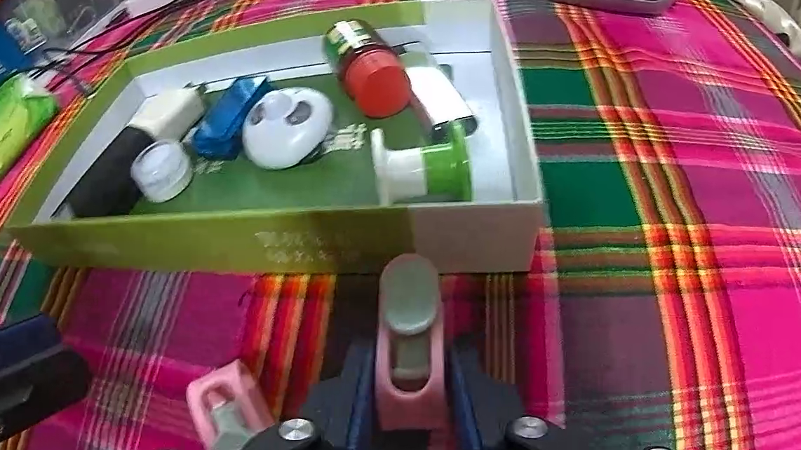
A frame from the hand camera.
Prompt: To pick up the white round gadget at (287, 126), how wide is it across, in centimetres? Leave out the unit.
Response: 4.3

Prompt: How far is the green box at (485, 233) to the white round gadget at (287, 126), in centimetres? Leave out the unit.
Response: 10.1

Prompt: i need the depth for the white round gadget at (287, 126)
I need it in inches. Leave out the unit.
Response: 6.9

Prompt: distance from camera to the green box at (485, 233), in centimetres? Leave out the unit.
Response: 12.6

